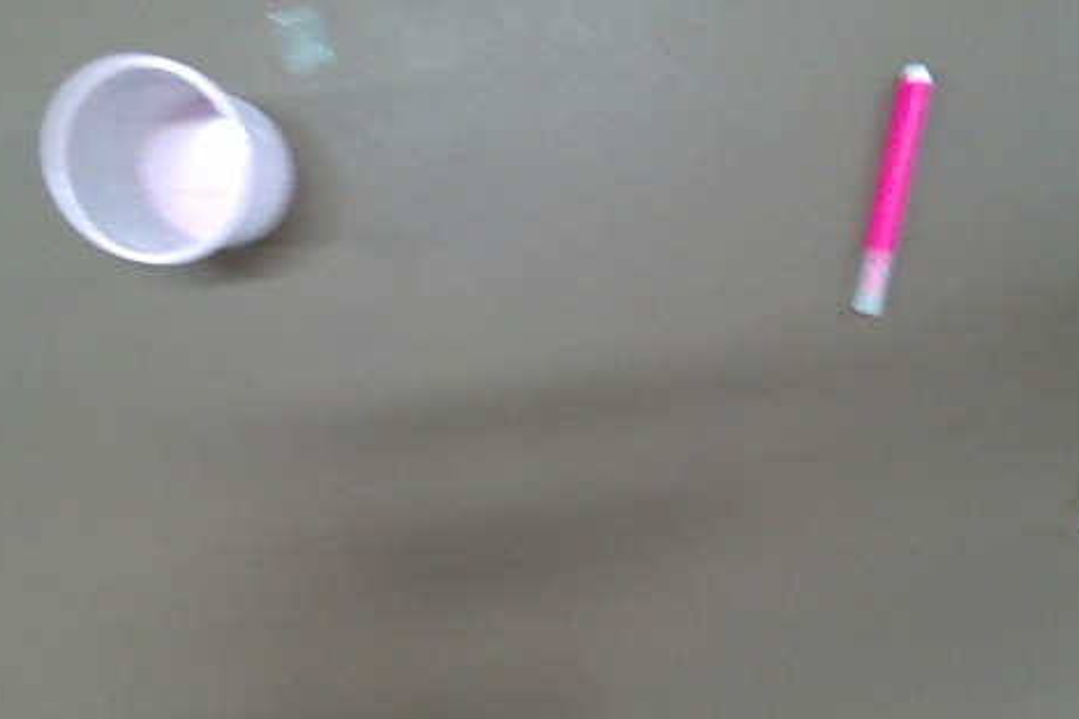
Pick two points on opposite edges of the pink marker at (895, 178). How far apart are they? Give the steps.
Physical span ≈ 13.1 cm
Opposite edges: (867, 315), (919, 66)
Span in the image = √((919 - 867)² + (315 - 66)²) = 254 px
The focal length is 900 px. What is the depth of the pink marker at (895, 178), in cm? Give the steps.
Depth = focal length · physical span / span in the image = 900 · 13.1 / 254 = 46.4 cm
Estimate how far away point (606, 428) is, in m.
0.52
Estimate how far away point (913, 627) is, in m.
0.56
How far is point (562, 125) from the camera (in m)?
0.48
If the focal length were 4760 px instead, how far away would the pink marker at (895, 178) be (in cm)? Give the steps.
Depth = focal length · physical span / span in the image = 4760 · 13.1 / 254 = 245.5 cm
